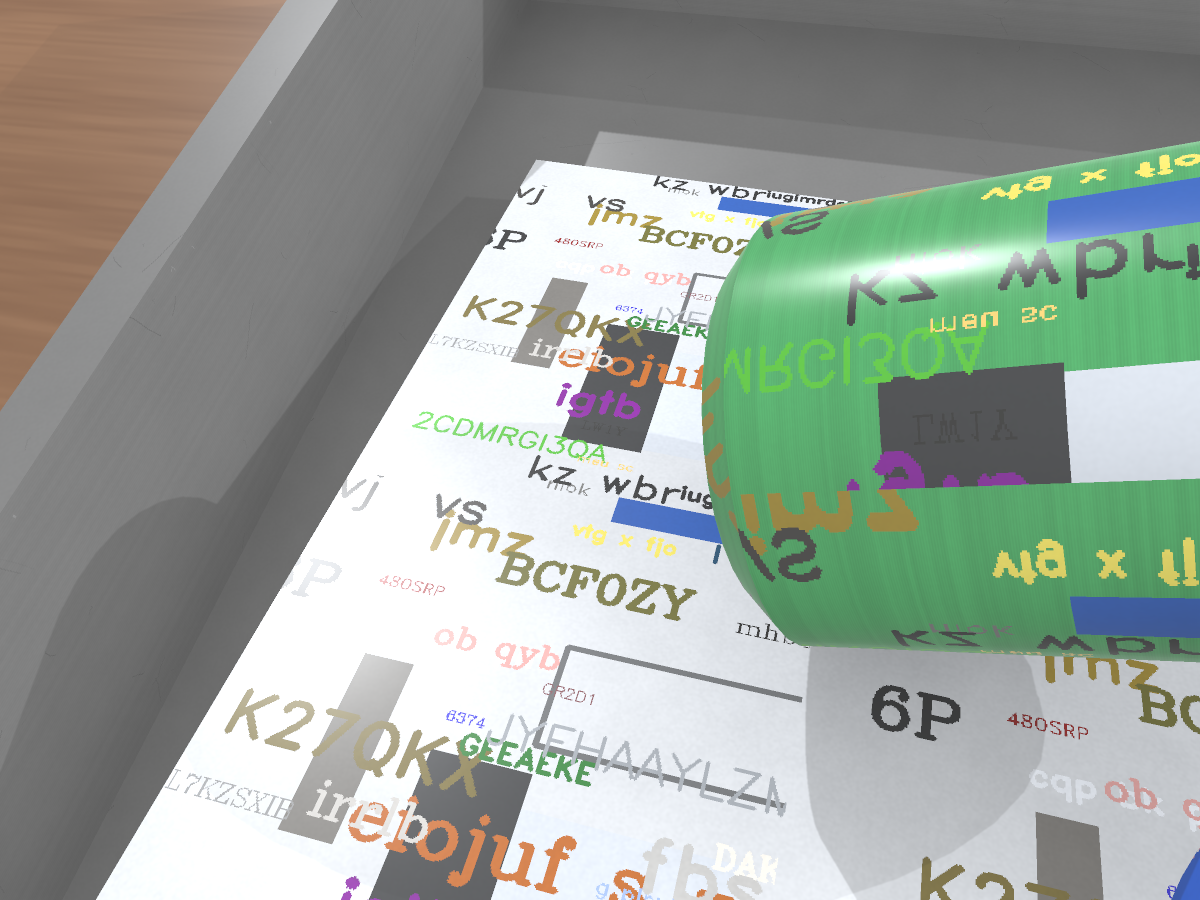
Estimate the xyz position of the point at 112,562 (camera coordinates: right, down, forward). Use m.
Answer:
(-0.100, 0.023, 0.211)

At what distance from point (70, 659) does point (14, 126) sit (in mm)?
244

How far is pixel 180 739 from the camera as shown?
0.757ft

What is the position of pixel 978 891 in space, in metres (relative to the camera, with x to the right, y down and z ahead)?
(0.057, 0.066, 0.153)

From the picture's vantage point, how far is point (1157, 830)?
6.27 inches

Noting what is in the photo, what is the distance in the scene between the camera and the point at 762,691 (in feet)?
0.581

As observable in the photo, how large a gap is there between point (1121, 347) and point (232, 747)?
14.6 cm

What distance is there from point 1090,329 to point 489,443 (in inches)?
5.07

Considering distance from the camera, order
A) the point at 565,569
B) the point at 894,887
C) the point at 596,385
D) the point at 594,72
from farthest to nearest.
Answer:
the point at 594,72, the point at 596,385, the point at 565,569, the point at 894,887

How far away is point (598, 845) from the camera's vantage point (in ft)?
0.521

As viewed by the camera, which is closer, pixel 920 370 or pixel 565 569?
pixel 920 370

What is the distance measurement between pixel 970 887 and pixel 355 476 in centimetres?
13.6

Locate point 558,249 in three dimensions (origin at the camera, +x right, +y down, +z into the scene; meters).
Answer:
(-0.011, -0.053, 0.268)

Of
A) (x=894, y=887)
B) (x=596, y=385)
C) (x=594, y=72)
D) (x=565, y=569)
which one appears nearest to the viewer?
(x=894, y=887)

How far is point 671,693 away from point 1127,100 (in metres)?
0.236

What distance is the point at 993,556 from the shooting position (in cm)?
13.0

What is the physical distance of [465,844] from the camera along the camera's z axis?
0.159 m

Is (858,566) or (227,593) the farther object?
(227,593)

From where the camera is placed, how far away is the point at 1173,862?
0.156 metres

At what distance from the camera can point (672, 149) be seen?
311 millimetres

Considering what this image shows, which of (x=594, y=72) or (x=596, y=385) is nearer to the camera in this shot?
(x=596, y=385)

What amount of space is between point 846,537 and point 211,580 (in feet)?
0.546

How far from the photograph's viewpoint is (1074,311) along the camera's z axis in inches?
4.81
